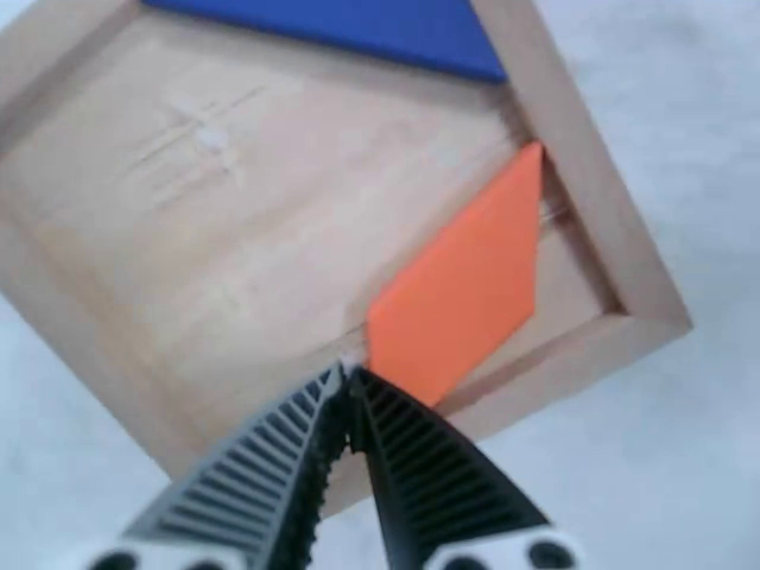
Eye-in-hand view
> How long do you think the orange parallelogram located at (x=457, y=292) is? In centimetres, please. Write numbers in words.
five centimetres
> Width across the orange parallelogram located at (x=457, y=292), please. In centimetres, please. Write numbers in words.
three centimetres
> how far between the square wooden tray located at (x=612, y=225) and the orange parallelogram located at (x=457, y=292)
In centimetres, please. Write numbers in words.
three centimetres
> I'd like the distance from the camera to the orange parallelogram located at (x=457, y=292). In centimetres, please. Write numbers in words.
eleven centimetres
